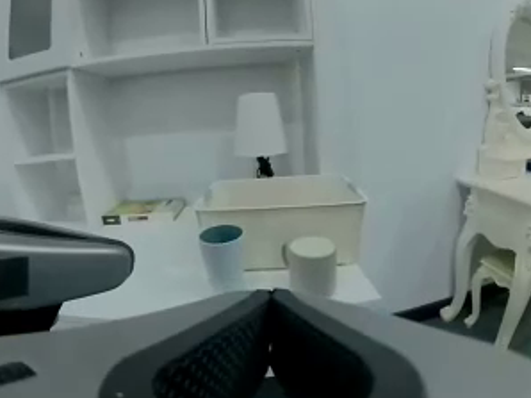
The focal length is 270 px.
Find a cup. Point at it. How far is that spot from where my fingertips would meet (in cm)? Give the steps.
Where the fingertips would meet: at (261, 287), depth ≈ 10.7 cm
Cup: at (310, 257), depth ≈ 41.9 cm
Ahead = object depth - fingertip depth = 41.9 - 10.7 = 31.2 cm
Right of the fingertips ≈ 6.0 cm
Down from the fingertips ≈ 10.4 cm
Straight-line distance = √(ahead² + right² + down²) = √(31.2² + 6.0² + 10.4²) = 33.4 cm
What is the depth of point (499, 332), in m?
0.827
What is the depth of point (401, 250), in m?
1.124
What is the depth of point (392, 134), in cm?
103.5
